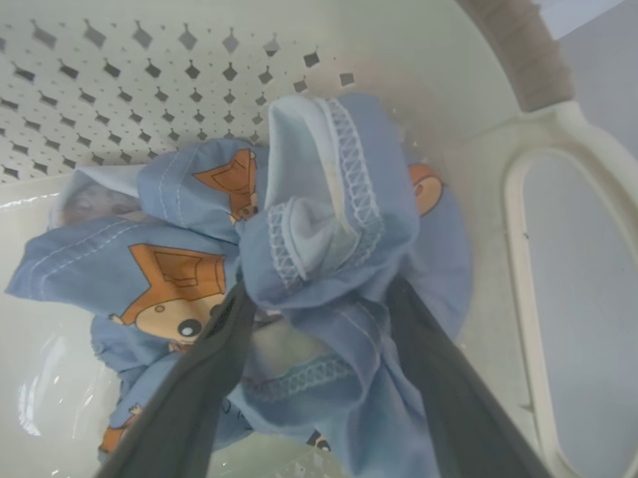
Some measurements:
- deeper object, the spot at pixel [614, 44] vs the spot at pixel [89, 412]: spot at pixel [614, 44]
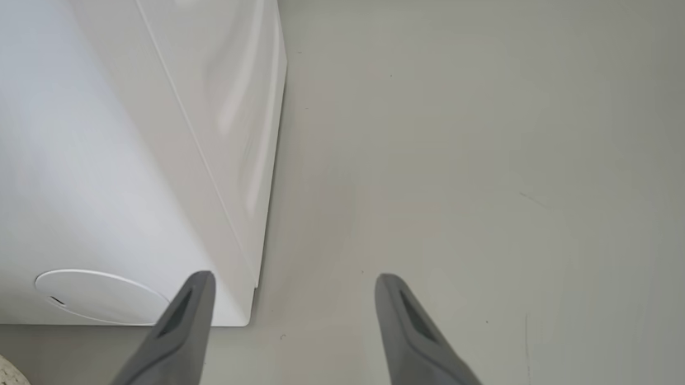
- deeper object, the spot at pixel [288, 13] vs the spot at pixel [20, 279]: spot at pixel [288, 13]
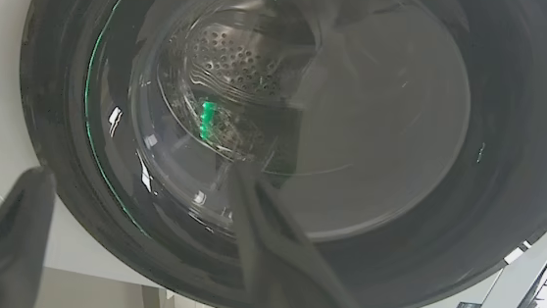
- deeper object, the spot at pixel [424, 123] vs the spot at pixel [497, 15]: spot at pixel [424, 123]
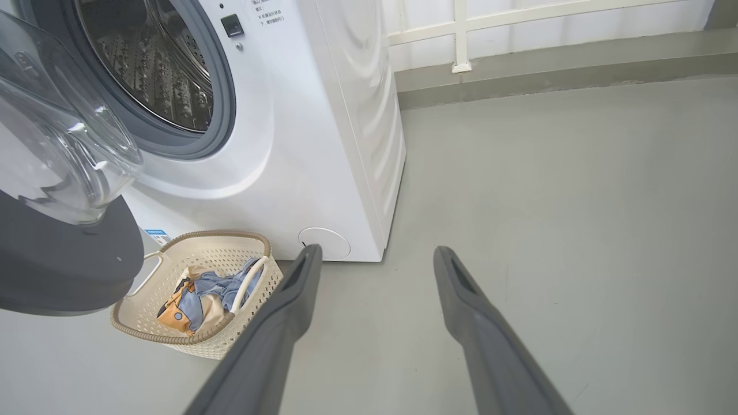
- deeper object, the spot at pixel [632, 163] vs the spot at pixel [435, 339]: spot at pixel [632, 163]
